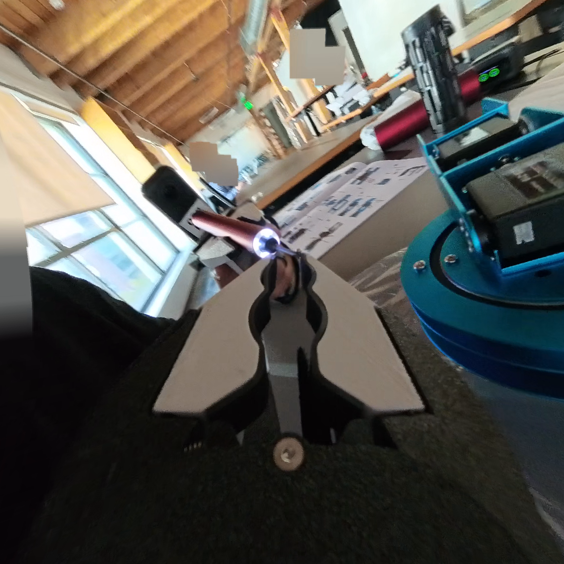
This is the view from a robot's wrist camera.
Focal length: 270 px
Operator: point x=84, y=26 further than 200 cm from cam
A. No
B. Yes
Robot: B
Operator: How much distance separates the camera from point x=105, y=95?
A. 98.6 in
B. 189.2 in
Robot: B
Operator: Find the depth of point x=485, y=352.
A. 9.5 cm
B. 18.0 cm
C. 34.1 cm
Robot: A
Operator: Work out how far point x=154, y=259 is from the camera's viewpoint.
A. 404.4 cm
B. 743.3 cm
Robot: A
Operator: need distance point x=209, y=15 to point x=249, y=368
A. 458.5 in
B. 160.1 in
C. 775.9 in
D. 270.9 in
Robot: D
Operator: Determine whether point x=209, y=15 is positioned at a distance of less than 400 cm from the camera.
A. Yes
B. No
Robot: B
